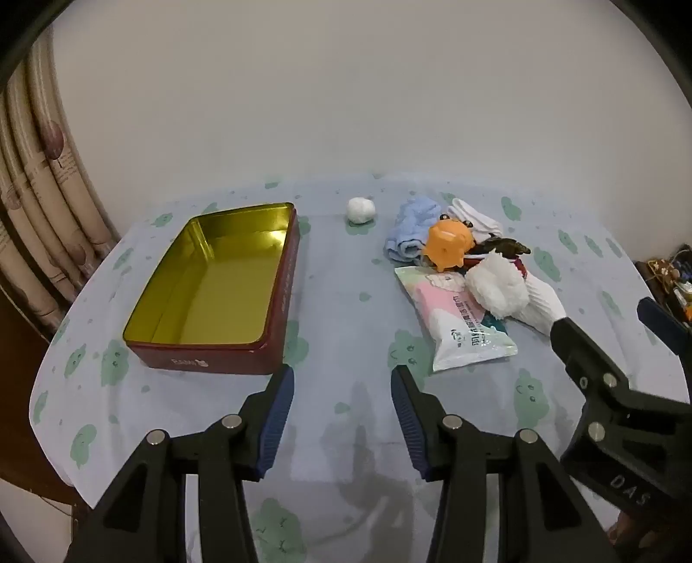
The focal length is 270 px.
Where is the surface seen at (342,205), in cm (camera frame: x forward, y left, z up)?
(43.6, 0.0, 15.4)

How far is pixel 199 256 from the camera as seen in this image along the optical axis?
37.4 centimetres

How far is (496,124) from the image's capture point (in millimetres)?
347

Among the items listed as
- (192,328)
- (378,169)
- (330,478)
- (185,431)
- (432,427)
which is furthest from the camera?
(378,169)

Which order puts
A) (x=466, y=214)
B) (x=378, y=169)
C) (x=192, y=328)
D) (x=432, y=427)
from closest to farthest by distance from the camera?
1. (x=432, y=427)
2. (x=192, y=328)
3. (x=466, y=214)
4. (x=378, y=169)

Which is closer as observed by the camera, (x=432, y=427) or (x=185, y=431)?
(x=432, y=427)

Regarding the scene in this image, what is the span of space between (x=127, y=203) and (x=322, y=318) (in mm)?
722

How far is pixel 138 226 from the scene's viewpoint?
0.484 m

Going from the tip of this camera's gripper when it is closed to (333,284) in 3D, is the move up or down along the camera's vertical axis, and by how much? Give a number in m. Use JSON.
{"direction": "up", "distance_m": 0.049}

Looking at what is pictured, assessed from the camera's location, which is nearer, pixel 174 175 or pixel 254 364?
pixel 254 364

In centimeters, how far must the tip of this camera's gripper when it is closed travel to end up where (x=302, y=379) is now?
11.8

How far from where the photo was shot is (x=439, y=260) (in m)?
0.289

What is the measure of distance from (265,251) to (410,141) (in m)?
0.354

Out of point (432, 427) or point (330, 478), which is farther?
point (330, 478)

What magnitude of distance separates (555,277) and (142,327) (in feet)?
1.820

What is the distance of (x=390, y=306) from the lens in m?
0.286

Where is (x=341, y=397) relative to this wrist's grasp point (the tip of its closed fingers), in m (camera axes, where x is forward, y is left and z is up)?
(0.089, 0.001, -0.052)

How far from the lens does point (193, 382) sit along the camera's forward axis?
23.0 centimetres

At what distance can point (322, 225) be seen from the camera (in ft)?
1.317

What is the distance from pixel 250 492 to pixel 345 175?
53.6 cm

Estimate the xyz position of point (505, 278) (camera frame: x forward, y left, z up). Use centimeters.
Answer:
(22.1, -15.6, 1.8)

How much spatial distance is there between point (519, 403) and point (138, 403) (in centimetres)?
38.2

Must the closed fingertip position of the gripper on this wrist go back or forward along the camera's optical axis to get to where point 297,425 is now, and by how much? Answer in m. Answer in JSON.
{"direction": "forward", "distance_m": 0.073}

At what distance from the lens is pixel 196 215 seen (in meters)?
0.468

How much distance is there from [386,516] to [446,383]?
12.7 cm

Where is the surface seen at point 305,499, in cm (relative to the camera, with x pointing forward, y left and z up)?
(15.8, 2.8, -15.3)

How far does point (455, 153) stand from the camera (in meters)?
0.435
